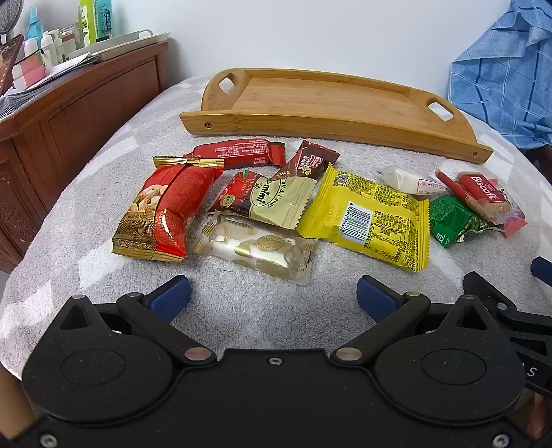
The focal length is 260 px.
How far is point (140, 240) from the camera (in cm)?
15.0
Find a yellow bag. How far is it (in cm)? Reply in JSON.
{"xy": [374, 220], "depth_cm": 16.7}
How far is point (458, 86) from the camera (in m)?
0.543
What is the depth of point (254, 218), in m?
0.160
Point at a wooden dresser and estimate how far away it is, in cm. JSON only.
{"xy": [79, 112], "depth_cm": 27.9}
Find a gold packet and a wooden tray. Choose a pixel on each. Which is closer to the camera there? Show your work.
Gold packet: at (276, 252), depth ≈ 15.3 cm
Wooden tray: at (267, 101), depth ≈ 32.9 cm
Depths: 15.3 < 32.9
Answer: gold packet
